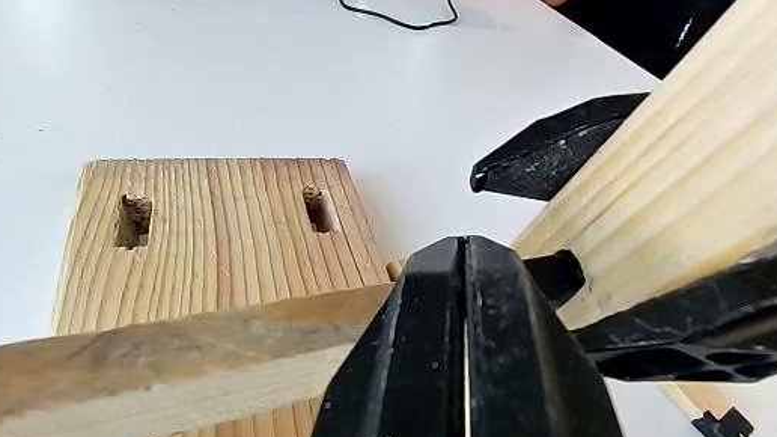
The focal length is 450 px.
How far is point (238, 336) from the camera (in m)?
0.114
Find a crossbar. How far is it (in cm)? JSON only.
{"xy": [107, 388], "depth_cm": 9.8}
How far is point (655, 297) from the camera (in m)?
0.094
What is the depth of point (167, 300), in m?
0.180
